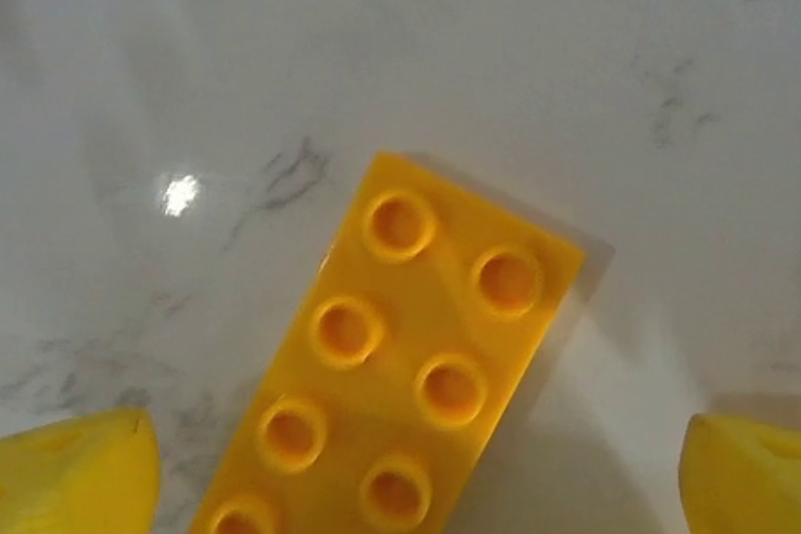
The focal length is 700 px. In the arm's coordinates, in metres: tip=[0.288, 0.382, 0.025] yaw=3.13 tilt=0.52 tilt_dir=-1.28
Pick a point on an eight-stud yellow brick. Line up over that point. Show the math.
Eight-stud yellow brick: at (388, 406)
Where the gripper would land: (420, 450)
Error right in the image: about -0.004 m
Error up in the image: about 0.006 m
Image right, in the arm's axes = (cos(yaw), sin(yaw)) = (cos(3.13), sin(3.13)) = (-1.000, 0.012)
Image up, in the arm's axes = (-sin(yaw), cos(yaw)) = (-0.012, -1.000)
Move = error right * image right + error up * image up = -0.004 * (-1.000, 0.012) + 0.006 * (-0.012, -1.000) = (0.004, -0.006) m
Goal = tip + move = (0.288, 0.382) + (0.004, -0.006) = (0.292, 0.376) m
Distance to move = sqrt(0.004^2 + (-0.006)^2) = 0.007 m
Already lined up (within 0.02 m)? 0.007 < 0.02, so yes
